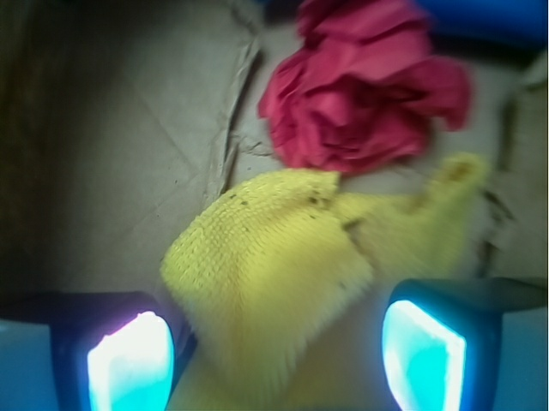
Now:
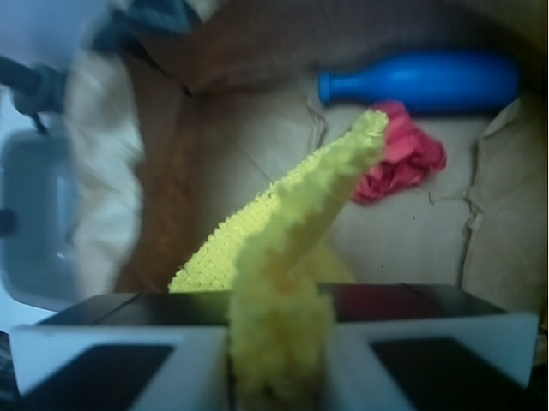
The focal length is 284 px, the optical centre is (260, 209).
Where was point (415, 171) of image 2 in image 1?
[410, 131]
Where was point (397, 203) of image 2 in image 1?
[372, 190]
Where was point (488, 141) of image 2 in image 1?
[535, 96]
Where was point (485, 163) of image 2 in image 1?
[526, 136]
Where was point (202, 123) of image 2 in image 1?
[75, 40]
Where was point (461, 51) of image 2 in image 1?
out of view
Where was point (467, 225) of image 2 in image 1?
[488, 240]
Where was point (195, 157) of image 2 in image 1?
[59, 91]
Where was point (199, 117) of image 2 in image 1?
[73, 31]
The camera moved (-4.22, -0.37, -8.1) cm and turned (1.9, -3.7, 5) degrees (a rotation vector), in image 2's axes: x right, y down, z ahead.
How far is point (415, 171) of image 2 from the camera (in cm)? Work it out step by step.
Match in image 1: (410, 131)
Lens distortion: small
Without the rotation = (410, 131) rotated by (-1.9, 3.7, -5) degrees = (425, 125)
Disparity in y = 125 - 171 = -46 px
Pixels from centre = 125 - 209 = -84 px
Depth = (focal length * move down - pixels from centre * move ahead) / disparity = (284 * (-0.37) - (-84) * (-8.1)) / (-46) = (-105.08 - 680.4) / (-46) = -785.48 / (-46) = 17.1 cm
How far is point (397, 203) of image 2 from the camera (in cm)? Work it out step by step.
Match in image 1: (372, 190)
Lens distortion: small
Without the rotation = (372, 190) rotated by (-1.9, 3.7, -5) degrees = (392, 188)
Disparity in y = 188 - 203 = -15 px
Pixels from centre = 188 - 209 = -21 px
Depth = (focal length * move down - pixels from centre * move ahead) / disparity = (284 * (-0.37) - (-21) * (-8.1)) / (-15) = (-105.08 - 170.1) / (-15) = -275.18 / (-15) = 18.3 cm
